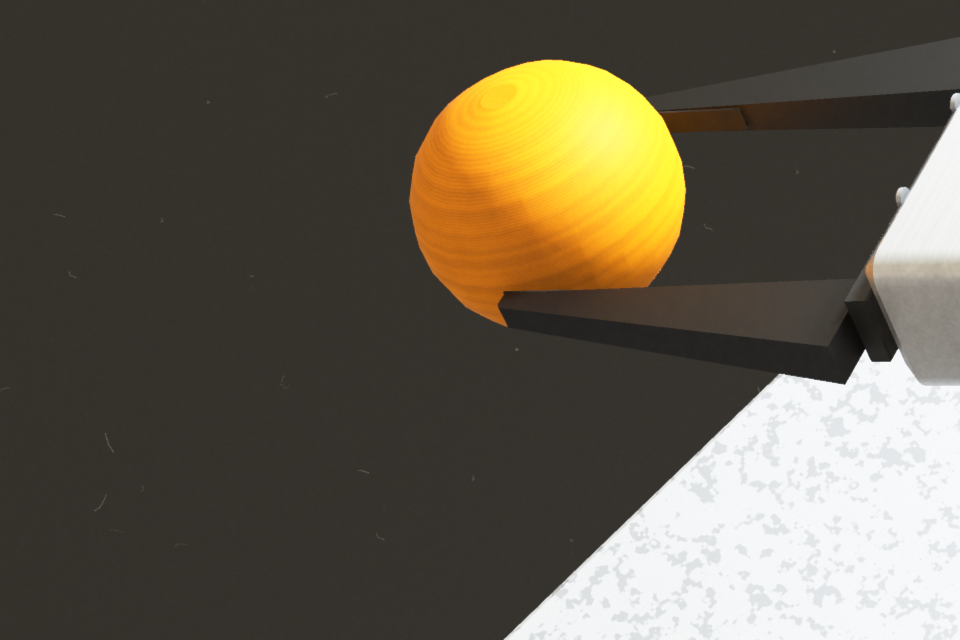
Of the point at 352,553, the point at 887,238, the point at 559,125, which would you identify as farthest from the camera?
the point at 352,553

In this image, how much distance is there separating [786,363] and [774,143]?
1625mm

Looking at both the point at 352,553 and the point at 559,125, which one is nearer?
the point at 559,125

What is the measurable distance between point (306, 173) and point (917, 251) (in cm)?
169.7

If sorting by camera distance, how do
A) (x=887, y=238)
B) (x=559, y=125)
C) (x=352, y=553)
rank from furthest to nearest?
(x=352, y=553), (x=559, y=125), (x=887, y=238)

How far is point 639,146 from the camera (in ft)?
3.234

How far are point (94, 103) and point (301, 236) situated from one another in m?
0.179

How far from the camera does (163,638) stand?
2431mm

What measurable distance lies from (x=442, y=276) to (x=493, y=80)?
0.049 metres

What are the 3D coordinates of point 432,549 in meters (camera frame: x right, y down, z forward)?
(-0.028, 0.136, 2.434)

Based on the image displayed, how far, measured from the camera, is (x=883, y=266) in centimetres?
90.6

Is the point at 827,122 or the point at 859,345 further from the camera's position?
the point at 827,122

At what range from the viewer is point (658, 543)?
137.5 centimetres

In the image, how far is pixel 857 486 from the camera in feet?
4.510

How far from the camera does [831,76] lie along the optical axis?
100.1 centimetres

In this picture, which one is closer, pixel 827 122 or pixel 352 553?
pixel 827 122

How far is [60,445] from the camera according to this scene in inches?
98.86

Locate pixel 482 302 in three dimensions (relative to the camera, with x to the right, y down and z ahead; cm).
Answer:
(0.1, -0.4, 99.6)

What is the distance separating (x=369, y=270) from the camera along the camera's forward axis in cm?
254.1

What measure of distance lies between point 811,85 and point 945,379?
0.363 ft

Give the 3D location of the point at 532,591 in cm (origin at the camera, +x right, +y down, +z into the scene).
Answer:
(3.1, 15.9, 240.9)

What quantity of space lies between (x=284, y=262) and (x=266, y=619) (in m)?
0.247

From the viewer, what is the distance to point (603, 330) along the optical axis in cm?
96.2
